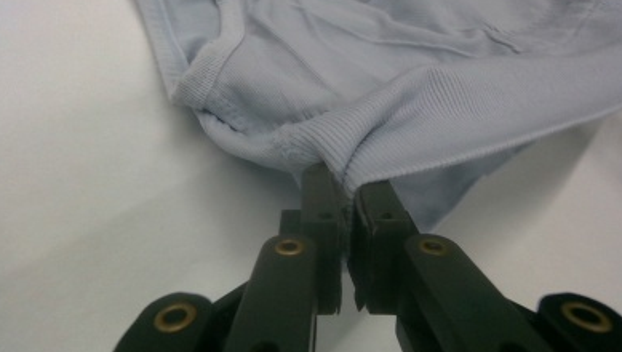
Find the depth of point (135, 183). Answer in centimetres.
About 15.0 centimetres.

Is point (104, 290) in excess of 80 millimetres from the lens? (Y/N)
Y.

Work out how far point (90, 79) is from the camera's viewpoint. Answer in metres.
About 0.169 metres.

